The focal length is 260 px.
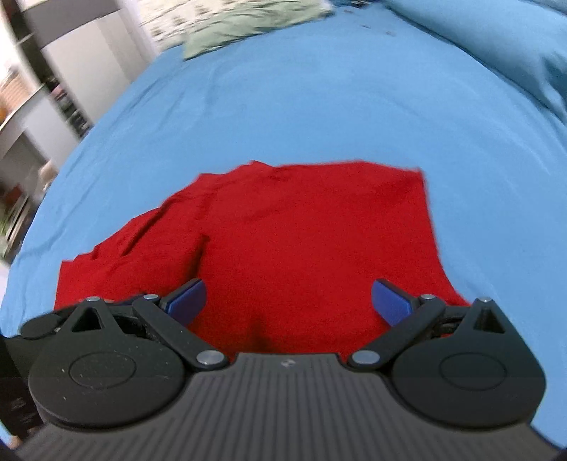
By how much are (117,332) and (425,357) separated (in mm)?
85

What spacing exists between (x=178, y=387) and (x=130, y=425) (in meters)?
0.015

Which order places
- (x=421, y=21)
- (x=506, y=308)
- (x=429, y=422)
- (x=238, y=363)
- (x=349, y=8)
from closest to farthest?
(x=429, y=422)
(x=238, y=363)
(x=506, y=308)
(x=421, y=21)
(x=349, y=8)

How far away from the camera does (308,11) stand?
778 mm

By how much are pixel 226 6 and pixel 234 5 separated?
4.1 centimetres

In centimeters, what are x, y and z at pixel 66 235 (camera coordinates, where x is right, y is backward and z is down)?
(-48.8, -42.7, 1.9)

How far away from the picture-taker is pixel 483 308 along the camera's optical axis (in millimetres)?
72

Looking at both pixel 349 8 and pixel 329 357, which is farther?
pixel 349 8

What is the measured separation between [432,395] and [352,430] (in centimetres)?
2.0

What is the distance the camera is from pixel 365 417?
0.040m

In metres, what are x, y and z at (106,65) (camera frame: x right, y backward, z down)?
(-0.959, -0.935, -0.852)

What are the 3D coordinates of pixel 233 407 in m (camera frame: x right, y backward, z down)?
(-0.011, -0.043, 0.036)

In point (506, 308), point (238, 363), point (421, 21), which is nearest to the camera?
point (238, 363)

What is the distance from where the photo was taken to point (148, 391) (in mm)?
43

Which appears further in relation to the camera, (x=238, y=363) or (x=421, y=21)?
(x=421, y=21)

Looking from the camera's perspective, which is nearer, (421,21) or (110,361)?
(110,361)

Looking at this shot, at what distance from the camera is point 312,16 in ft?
2.524

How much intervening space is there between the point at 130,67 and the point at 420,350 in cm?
174.5

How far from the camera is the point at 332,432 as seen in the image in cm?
3.7

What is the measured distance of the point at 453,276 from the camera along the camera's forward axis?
21.2cm

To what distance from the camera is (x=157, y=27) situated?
39.17 inches

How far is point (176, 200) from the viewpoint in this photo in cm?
35.2
